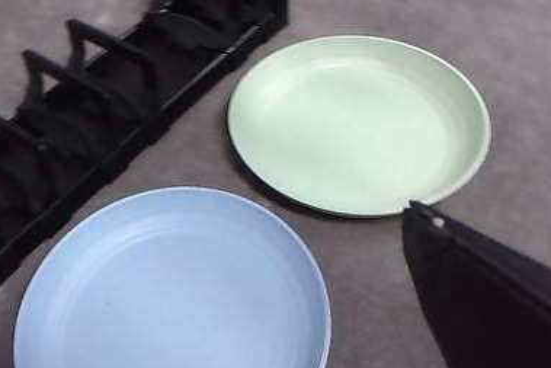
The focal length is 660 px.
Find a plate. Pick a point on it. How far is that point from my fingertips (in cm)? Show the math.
Where the fingertips would meet: pixel (182, 227), depth ≈ 13.3 cm
Plate: pixel (173, 322), depth ≈ 43.4 cm
Ahead = object depth - fingertip depth = 43.4 - 13.3 = 30.1 cm
Right of the fingertips ≈ -0.6 cm
Down from the fingertips ≈ 12.3 cm
Total distance = sqrt(ahead^2 + right^2 + down^2) = sqrt(30.1^2 + (-0.6)^2 + 12.3^2) = 32.5 cm
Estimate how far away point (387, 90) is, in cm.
57.2
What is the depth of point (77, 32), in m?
0.580
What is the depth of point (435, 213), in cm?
12.4
